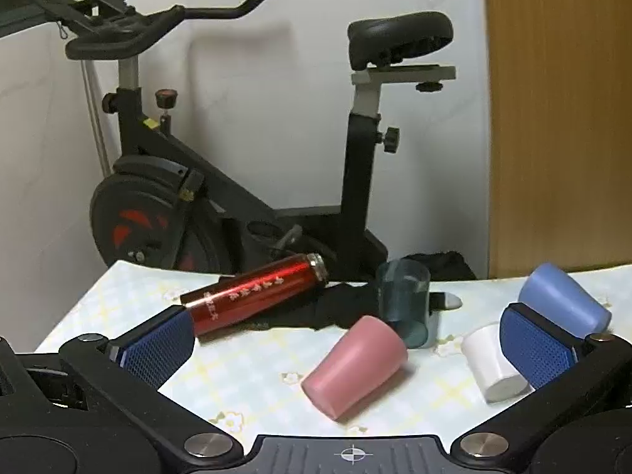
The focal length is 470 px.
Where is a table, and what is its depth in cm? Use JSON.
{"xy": [257, 381], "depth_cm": 51.7}
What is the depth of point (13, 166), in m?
0.97
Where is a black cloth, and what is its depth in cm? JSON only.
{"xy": [332, 312], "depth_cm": 61.1}
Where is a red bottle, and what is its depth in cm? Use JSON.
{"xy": [257, 293], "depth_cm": 60.8}
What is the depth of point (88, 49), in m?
0.72
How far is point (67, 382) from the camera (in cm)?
7.2
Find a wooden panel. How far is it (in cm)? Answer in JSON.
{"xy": [589, 10], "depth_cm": 45.6}
